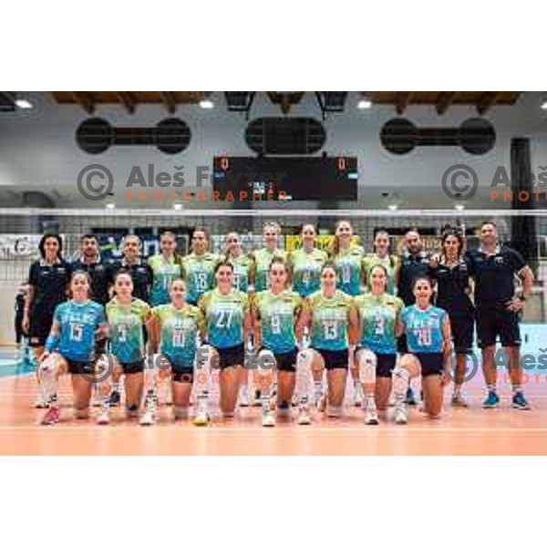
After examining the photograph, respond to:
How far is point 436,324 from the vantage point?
20.5ft

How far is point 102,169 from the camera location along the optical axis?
16.5 meters

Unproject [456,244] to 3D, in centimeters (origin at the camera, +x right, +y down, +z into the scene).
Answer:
(170, -27, 669)

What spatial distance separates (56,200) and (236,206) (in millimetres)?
4727

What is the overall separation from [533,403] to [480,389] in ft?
3.97

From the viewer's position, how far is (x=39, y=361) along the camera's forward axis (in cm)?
655

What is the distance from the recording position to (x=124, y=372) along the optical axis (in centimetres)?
635

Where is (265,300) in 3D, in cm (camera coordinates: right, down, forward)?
(-7, 23, 621)

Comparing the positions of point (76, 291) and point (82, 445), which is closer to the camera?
point (82, 445)

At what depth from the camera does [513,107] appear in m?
16.0

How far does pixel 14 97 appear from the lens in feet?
51.9

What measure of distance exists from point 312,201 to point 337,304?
866 centimetres

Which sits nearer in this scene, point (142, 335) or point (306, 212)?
point (142, 335)

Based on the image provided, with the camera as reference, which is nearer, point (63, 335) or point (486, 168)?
point (63, 335)

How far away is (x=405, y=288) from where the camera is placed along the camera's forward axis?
7.07m

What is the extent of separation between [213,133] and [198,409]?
438 inches

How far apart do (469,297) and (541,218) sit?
8.41m

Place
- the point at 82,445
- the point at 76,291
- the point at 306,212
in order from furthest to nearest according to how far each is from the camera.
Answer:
1. the point at 306,212
2. the point at 76,291
3. the point at 82,445

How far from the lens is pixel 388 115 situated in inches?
654

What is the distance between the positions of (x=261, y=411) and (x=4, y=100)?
1240cm

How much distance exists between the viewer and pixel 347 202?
16703 millimetres

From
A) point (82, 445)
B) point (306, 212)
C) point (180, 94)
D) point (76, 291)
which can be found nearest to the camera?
point (82, 445)

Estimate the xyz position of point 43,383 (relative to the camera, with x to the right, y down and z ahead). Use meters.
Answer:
(-1.98, 0.94, 6.19)
